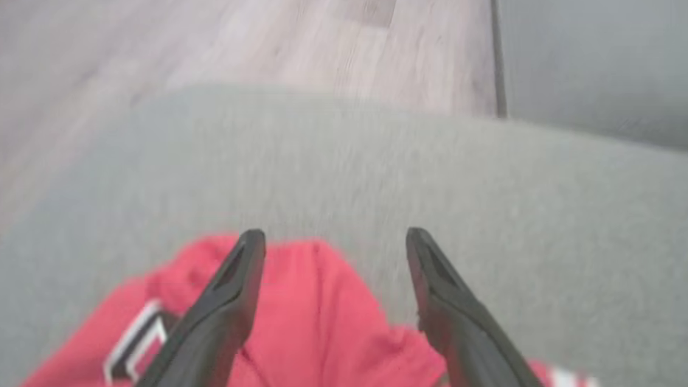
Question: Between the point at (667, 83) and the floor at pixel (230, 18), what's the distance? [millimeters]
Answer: Roughly 1004 millimeters

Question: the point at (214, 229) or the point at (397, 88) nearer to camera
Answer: The point at (214, 229)

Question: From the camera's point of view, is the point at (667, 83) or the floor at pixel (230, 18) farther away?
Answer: The floor at pixel (230, 18)

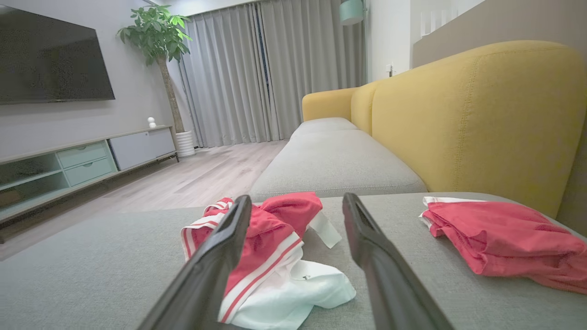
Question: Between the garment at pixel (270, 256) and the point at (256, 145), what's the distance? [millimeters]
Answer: Roughly 3460 millimeters

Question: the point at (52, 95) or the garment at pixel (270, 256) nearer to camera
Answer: The garment at pixel (270, 256)

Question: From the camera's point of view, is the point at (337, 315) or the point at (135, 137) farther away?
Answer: The point at (135, 137)

